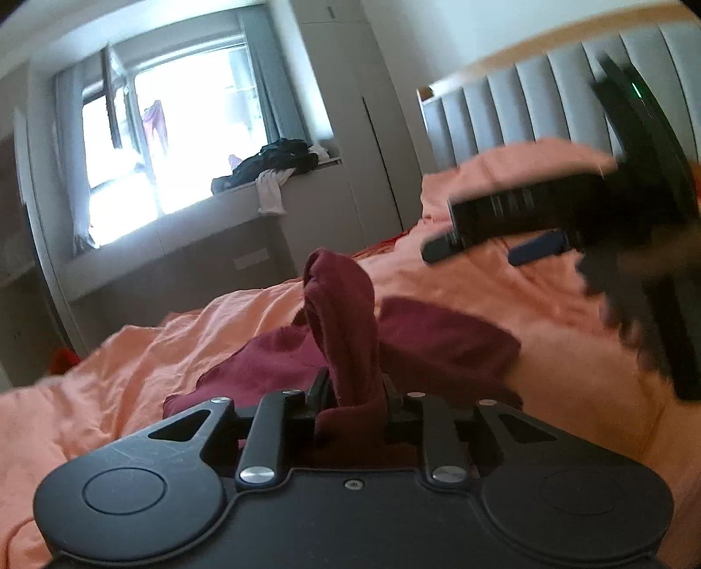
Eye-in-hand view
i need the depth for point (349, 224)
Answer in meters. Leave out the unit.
1.90
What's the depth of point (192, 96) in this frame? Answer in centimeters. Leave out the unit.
205
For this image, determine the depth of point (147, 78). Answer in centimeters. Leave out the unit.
177
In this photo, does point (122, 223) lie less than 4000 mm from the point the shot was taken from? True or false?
True.
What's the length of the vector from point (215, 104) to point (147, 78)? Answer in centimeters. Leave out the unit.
67
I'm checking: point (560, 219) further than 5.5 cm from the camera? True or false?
True.
